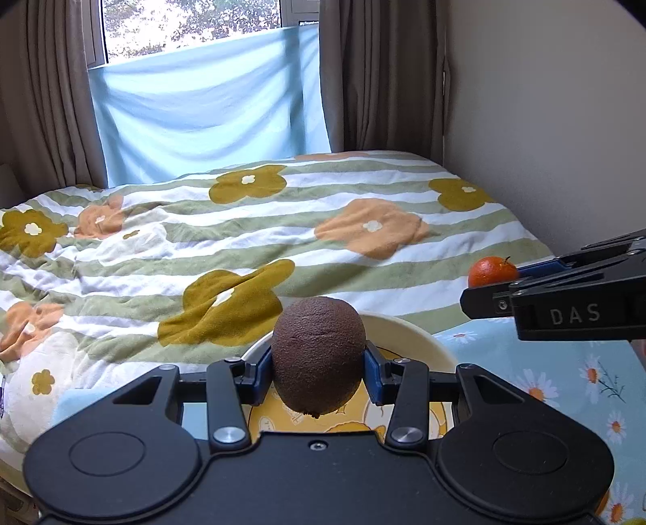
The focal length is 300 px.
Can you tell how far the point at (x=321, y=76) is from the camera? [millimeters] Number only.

1081

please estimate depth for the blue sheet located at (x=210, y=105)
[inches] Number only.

45.1

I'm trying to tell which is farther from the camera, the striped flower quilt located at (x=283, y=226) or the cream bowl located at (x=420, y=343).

striped flower quilt

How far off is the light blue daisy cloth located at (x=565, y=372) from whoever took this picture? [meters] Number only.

0.232

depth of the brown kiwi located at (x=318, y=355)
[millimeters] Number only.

120

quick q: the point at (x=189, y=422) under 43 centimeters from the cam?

yes

